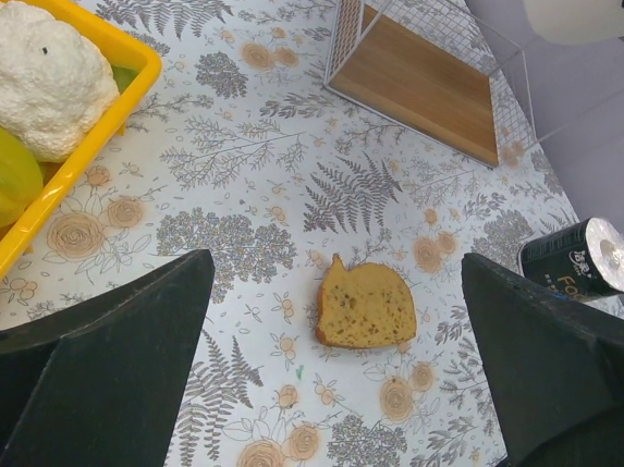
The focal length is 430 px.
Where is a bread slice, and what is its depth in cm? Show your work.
Pixel: (366, 304)
Endpoints: (365, 347), (370, 264)
Size in pixels = √((370 - 365)² + (347 - 264)²) = 83 px
Physical size ≈ 8.3 cm
Depth = focal length × physical size / size in pixels = 430 × 8.3 / 83 = 43.0 cm
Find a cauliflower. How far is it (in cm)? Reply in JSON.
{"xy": [57, 81], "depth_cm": 29.3}
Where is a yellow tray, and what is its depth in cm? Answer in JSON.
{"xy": [124, 50], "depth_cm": 36.1}
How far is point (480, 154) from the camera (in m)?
0.64
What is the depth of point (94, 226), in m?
0.35
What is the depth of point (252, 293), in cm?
39.1
